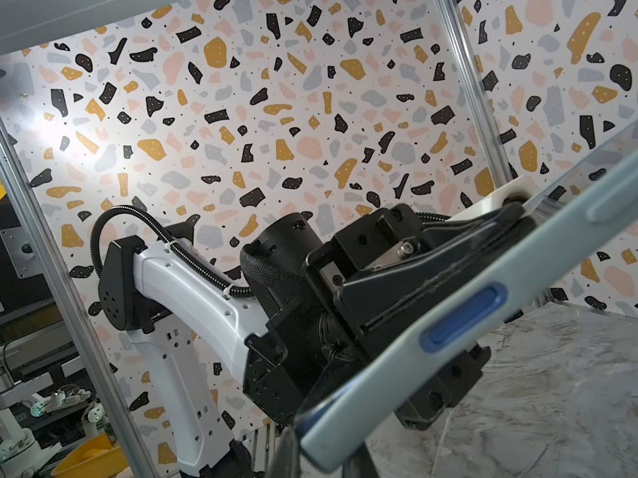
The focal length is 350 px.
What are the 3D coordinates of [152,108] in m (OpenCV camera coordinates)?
(-0.375, -0.272, 0.791)

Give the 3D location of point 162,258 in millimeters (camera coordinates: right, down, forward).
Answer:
(-158, 19, 351)

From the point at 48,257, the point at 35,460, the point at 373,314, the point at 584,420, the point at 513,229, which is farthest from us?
the point at 35,460

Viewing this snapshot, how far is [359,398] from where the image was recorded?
0.259 feet

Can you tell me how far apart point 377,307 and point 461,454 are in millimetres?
473

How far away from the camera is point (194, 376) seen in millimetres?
444

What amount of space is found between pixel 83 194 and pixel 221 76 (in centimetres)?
39.3

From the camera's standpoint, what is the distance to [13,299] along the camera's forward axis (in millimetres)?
790

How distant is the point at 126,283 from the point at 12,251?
0.662 m

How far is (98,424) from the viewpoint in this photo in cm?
110.4

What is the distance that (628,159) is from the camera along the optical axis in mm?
71

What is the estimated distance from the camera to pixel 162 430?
2.552ft

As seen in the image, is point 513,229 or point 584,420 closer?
point 513,229

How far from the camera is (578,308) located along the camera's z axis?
2.433 feet

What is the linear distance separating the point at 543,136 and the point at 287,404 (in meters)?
0.743

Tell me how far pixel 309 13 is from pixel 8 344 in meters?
0.956

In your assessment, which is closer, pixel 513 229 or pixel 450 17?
pixel 513 229

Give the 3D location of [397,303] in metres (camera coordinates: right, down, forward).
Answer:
(0.033, 0.025, 0.143)

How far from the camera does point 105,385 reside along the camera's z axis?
74.1cm

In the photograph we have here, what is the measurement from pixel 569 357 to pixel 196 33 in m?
0.984

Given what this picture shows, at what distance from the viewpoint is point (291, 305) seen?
9.86 inches

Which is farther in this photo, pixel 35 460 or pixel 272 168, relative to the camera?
pixel 35 460

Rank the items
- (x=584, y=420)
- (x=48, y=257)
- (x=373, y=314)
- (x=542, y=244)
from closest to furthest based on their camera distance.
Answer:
(x=542, y=244)
(x=373, y=314)
(x=584, y=420)
(x=48, y=257)
